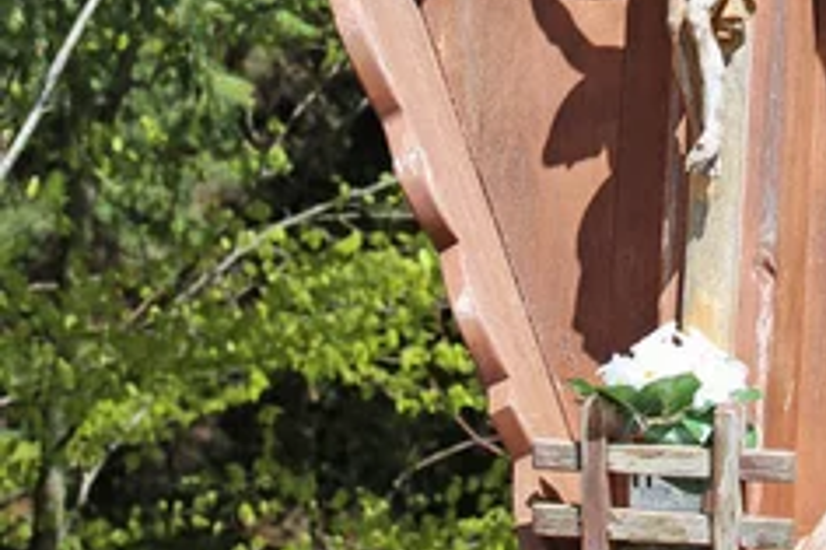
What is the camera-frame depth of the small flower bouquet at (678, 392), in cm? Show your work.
Edge pixels: (576, 391), (758, 391)
Actual size parallel to the image plane: about 23.3 cm
Apparent size = 758 - 576 = 182 px
Focal length: about 5840 px
Distance = focal length * actual size / apparent size = 5840 * 23.3 / 182 = 747.6 cm
